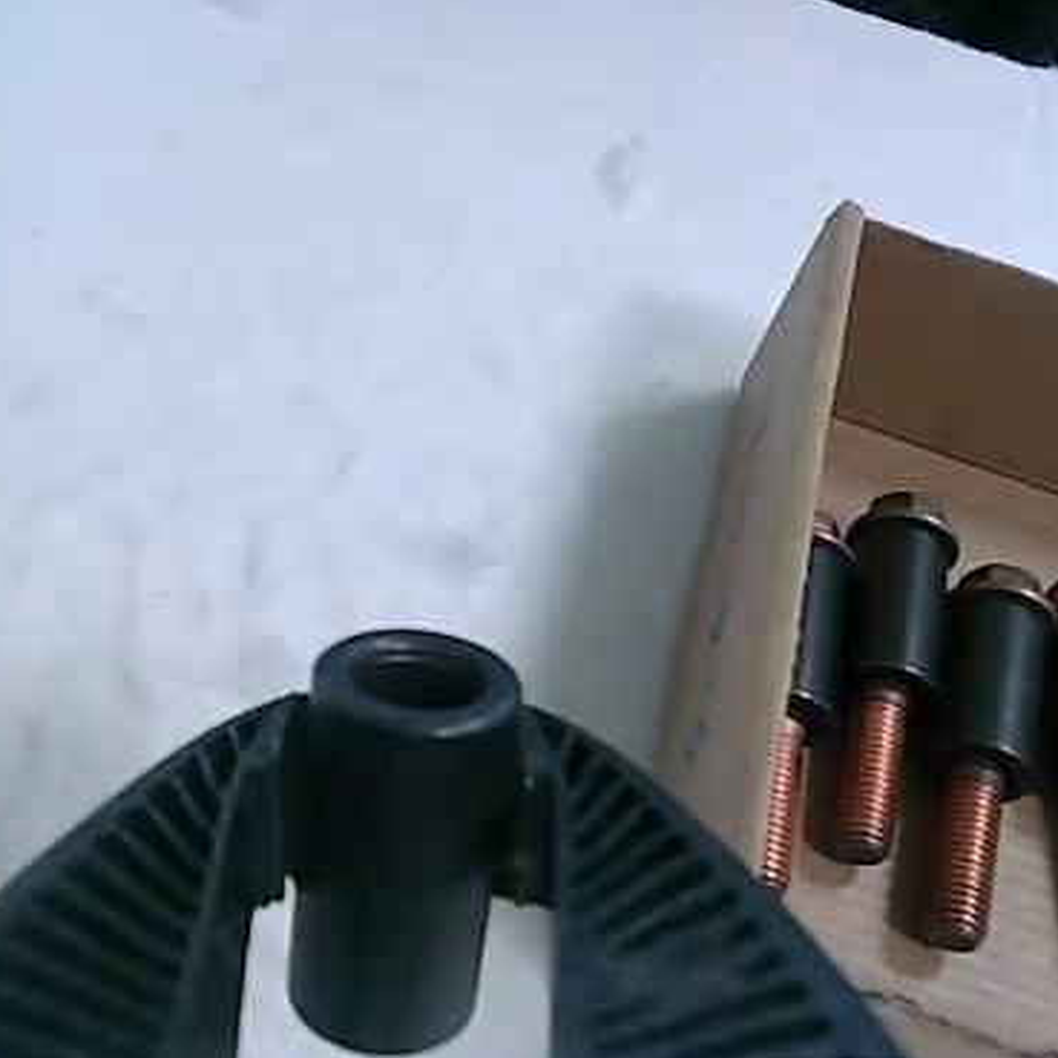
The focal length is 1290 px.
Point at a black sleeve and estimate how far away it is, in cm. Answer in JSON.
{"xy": [401, 846], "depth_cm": 12.3}
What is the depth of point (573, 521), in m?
0.25
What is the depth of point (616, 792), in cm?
11.6
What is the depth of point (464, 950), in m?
0.13
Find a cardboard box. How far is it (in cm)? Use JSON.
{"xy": [769, 576], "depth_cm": 19.3}
